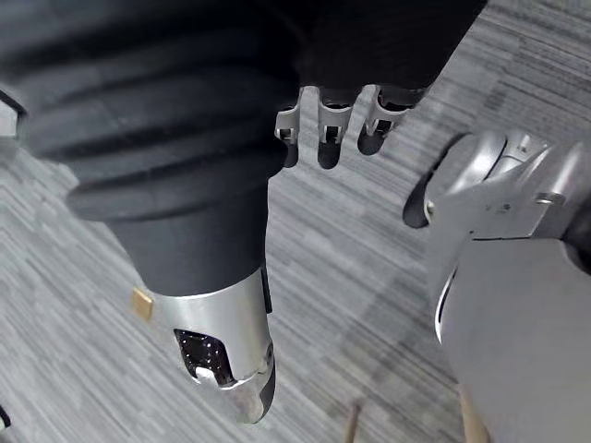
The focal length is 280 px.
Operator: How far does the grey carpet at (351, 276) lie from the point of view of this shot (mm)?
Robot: 657 millimetres.
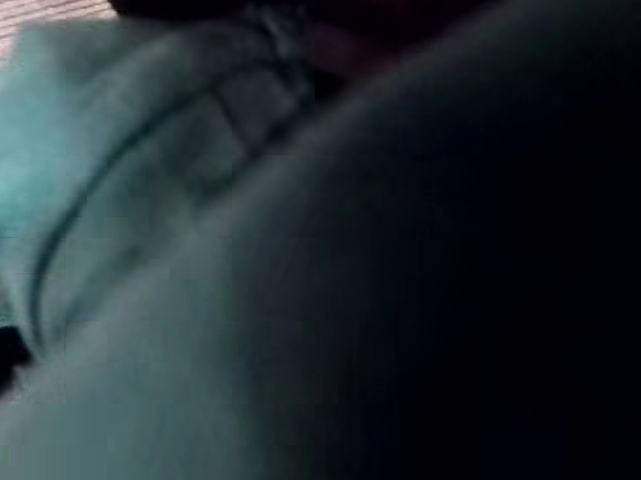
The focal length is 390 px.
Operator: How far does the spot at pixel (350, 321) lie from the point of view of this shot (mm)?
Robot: 48 millimetres.
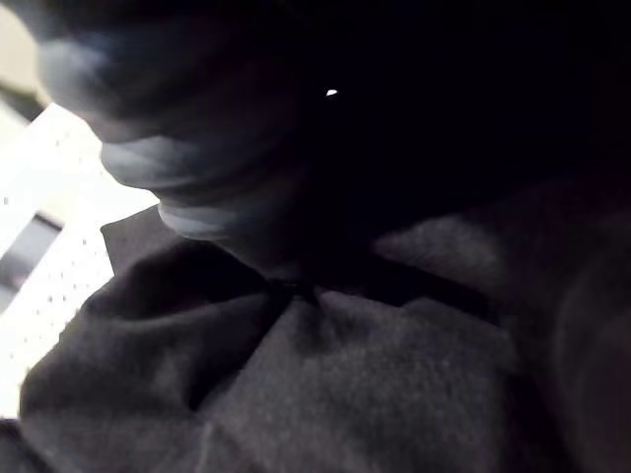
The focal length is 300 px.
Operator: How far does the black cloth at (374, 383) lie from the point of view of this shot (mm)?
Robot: 56 millimetres.
